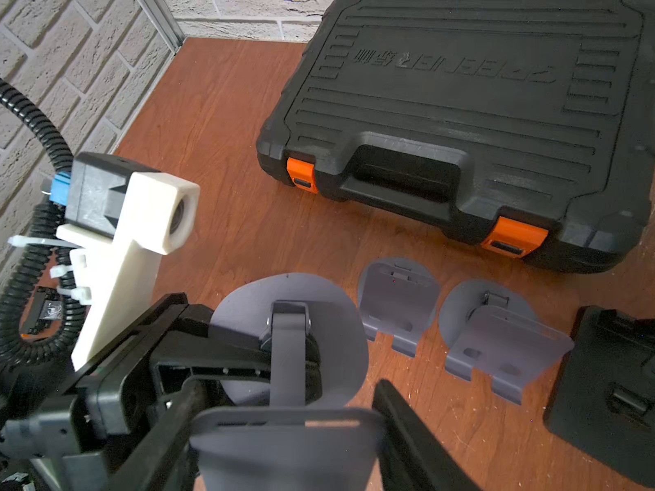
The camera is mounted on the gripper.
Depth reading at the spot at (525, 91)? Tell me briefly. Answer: Roughly 292 millimetres.
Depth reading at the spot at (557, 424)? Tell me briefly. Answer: Roughly 269 millimetres.
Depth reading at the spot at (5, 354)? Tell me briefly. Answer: Roughly 104 millimetres.
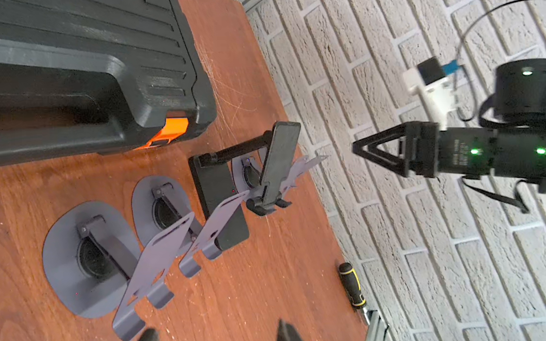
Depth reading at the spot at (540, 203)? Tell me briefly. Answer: Roughly 649 millimetres.
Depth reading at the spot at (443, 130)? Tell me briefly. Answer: Roughly 458 millimetres.
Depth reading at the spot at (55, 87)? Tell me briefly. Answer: Roughly 208 millimetres.
